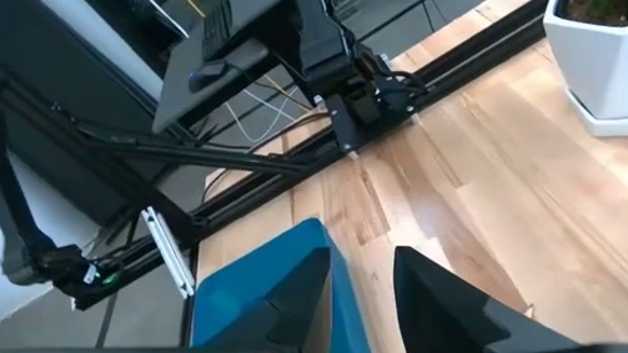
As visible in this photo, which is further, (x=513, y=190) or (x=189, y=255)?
(x=189, y=255)

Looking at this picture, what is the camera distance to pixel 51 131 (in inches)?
21.57

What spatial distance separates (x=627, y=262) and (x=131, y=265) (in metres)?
0.755

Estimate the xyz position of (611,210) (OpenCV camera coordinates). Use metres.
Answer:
(0.277, 0.031, 0.363)

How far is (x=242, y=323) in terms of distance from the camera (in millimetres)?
63

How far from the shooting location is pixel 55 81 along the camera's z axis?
9.065 ft

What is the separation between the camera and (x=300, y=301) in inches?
2.82

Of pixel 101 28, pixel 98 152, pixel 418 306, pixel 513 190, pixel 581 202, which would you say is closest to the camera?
pixel 418 306

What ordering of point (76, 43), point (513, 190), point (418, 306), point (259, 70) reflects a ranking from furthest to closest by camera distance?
point (76, 43) > point (259, 70) > point (513, 190) > point (418, 306)

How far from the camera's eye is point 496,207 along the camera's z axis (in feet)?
1.420

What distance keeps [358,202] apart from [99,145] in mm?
369

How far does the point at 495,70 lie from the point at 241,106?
9.168ft

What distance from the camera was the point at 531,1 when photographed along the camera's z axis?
24.24 inches

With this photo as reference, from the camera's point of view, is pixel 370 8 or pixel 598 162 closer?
pixel 598 162

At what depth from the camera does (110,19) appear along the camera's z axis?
3260 millimetres

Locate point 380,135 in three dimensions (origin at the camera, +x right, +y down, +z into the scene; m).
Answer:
(0.102, -0.062, 0.619)

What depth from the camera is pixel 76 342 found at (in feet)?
7.735

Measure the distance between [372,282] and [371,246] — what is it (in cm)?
5.1

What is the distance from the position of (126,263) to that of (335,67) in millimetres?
543

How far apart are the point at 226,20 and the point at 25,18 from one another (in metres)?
2.081

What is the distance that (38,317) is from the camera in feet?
9.347

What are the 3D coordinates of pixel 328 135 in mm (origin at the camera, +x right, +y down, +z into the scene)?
(26, -67, 675)
